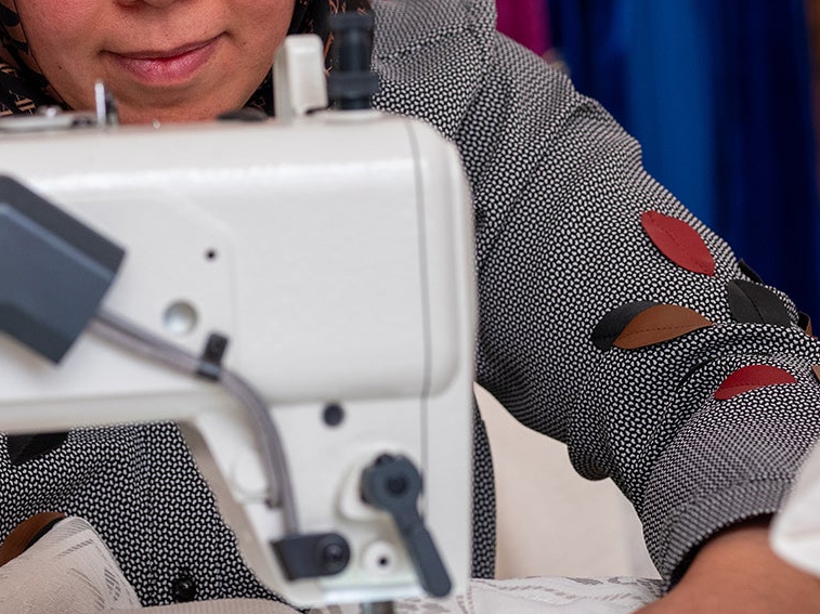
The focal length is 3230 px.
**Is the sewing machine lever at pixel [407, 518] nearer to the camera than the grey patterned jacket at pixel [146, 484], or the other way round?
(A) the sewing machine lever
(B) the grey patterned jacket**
A

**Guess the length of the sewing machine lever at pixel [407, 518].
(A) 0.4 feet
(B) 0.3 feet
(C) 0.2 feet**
C

